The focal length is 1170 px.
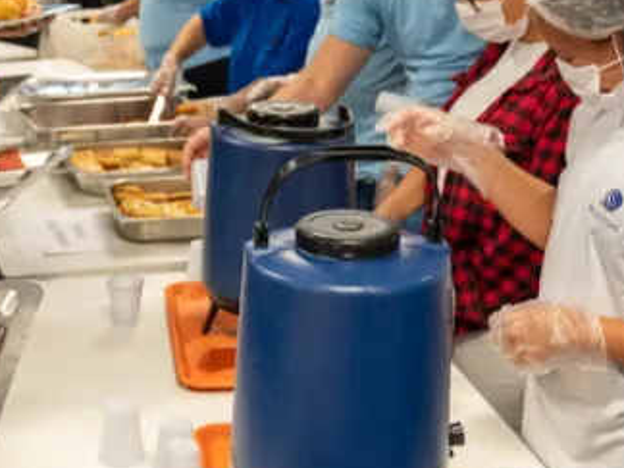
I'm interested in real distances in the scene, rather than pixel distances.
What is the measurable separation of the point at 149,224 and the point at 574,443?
1.21 m

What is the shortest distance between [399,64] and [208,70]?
1530 mm

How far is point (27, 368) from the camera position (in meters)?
2.02

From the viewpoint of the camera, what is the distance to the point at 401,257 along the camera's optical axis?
1392mm

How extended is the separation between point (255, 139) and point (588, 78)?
0.53 metres

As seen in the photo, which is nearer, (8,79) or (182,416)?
(182,416)

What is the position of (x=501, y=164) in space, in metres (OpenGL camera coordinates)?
(0.32, 0.12, -2.01)

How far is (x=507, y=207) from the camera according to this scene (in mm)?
2020

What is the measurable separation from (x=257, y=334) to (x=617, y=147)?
0.68m

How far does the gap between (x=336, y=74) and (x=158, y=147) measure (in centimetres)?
70

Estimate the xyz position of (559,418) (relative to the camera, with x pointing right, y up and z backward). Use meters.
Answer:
(0.38, -0.28, -1.85)

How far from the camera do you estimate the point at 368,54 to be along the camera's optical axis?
295 centimetres

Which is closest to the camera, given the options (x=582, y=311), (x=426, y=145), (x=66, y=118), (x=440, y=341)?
(x=440, y=341)

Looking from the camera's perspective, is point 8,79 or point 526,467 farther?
point 8,79

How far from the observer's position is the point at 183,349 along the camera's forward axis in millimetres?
2049

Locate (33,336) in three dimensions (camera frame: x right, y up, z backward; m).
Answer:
(-0.52, -0.19, -2.16)

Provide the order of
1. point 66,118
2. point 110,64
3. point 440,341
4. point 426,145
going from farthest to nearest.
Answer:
point 110,64
point 66,118
point 426,145
point 440,341

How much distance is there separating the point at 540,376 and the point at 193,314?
2.17 ft

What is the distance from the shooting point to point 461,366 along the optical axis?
2.19 m

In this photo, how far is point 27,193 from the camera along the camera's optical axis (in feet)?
10.2

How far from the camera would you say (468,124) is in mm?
2028

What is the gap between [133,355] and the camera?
2086mm

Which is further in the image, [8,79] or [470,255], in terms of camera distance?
[8,79]
